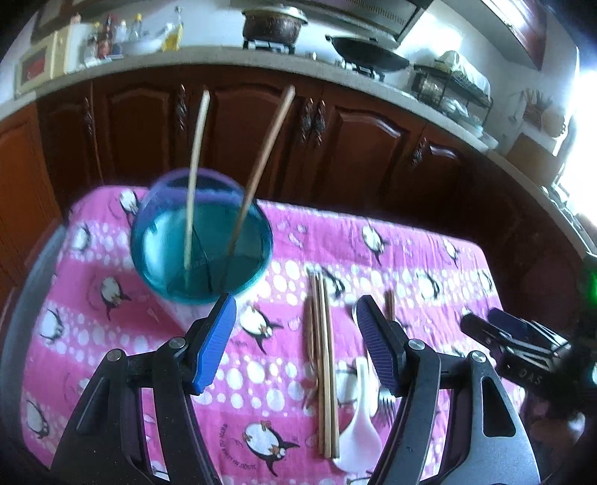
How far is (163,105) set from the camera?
53.1cm

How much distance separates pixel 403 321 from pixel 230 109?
689mm

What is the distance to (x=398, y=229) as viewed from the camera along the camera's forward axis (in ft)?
1.201

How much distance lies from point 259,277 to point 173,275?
91 mm

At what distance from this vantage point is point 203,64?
1.529 feet

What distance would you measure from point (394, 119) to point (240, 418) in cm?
84.5

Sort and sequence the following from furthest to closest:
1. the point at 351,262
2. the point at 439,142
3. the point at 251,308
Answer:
the point at 439,142 → the point at 351,262 → the point at 251,308

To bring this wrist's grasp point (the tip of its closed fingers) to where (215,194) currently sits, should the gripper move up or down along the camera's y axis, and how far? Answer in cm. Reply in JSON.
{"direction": "up", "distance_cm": 8.2}

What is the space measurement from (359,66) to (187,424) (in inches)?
41.70

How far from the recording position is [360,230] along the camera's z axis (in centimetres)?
34.4

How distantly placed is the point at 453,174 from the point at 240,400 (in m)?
1.064

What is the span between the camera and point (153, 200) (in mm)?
172

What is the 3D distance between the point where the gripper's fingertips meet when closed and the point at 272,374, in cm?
13.2

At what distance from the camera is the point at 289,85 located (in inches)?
21.74

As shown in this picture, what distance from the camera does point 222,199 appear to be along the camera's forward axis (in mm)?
209

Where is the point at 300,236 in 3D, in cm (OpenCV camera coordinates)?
(0.7, -1.0, 32.5)

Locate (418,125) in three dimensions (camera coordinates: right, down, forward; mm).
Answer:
(433, -418, 650)

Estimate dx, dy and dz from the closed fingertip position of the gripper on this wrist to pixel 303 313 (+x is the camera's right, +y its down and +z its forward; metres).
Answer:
(0.010, 0.051, 0.144)

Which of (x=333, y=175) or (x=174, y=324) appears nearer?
(x=174, y=324)

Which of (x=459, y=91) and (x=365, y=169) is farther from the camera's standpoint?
(x=459, y=91)

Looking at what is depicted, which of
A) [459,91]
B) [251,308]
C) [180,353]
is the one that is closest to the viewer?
[180,353]

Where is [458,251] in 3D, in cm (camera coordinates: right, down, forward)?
(33.4, 1.5, 38.7)

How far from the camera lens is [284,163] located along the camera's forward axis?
0.742 metres

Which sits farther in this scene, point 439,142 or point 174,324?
point 439,142

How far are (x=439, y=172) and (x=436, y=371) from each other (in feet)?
3.197

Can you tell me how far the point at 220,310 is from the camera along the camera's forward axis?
0.102 m

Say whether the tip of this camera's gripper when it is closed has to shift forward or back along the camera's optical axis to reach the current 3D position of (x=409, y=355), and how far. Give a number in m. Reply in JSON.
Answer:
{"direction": "back", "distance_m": 0.058}
